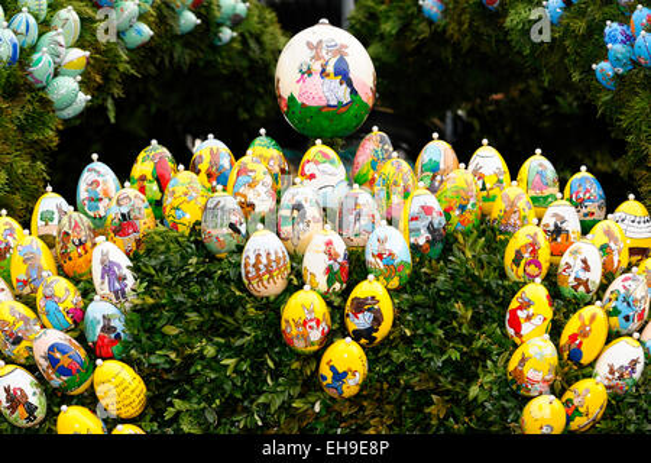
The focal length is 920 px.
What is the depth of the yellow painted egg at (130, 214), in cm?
312.1
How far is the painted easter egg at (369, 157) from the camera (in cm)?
342.4
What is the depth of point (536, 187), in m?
3.369
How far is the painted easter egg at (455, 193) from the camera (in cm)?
313.5
